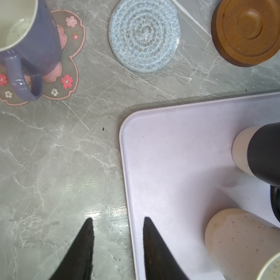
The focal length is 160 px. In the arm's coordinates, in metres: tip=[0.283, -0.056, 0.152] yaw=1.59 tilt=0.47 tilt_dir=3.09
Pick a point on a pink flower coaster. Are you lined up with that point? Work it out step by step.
Pink flower coaster: pixel (67, 80)
Spot straight below the gripper: (113, 173)
Gap right in the image ≈ -0.067 m
Gap up in the image ≈ 0.129 m
Image right, in the arm's axes = (cos(yaw), sin(yaw)) = (cos(1.59), sin(1.59)) = (-0.019, 1.000)
Image up, in the arm's axes = (-sin(yaw), cos(yaw)) = (-1.000, -0.019)
Move = gap right × image right + gap up × image up = -0.067 × (-0.019, 1.000) + 0.129 × (-1.000, -0.019) = (-0.128, -0.069) m
Target = tip + move = (0.283, -0.056) + (-0.128, -0.069) = (0.155, -0.125) m
Length of the move = √((-0.128)² + (-0.069)²) = 0.145 m
Lined up (within 0.02 m)? 0.145 ≥ 0.02, so no
